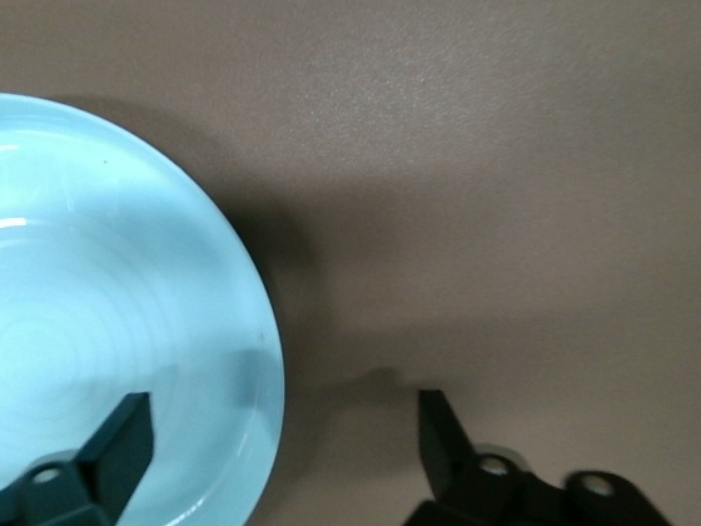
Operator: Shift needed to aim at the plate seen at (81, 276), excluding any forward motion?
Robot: left 7 centimetres and up 4 centimetres
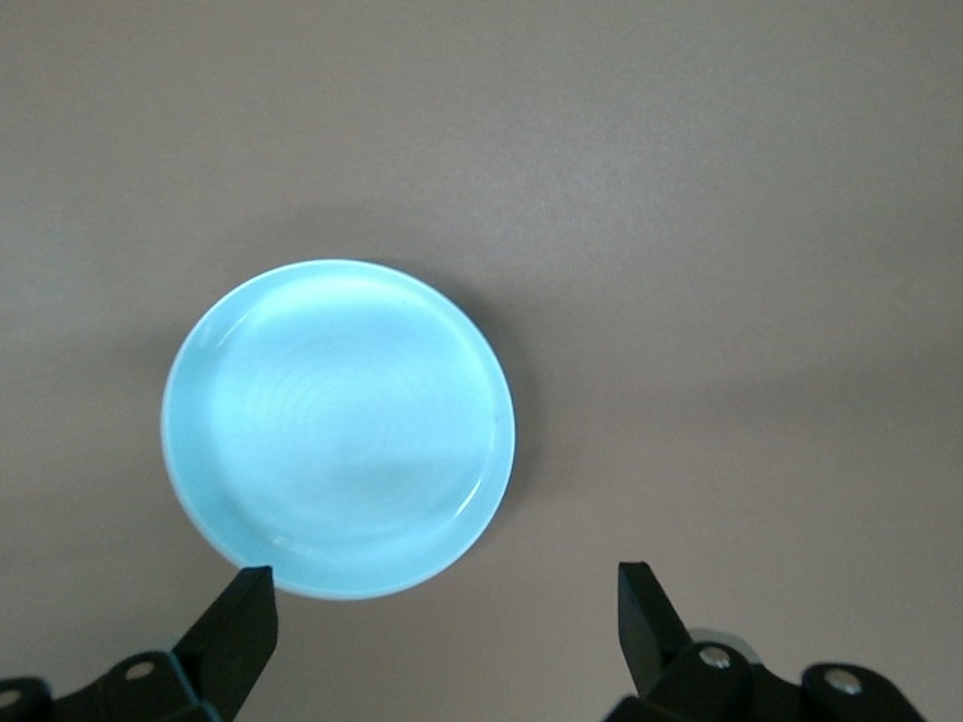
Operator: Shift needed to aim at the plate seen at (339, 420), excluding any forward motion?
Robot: left 7 centimetres and up 1 centimetre
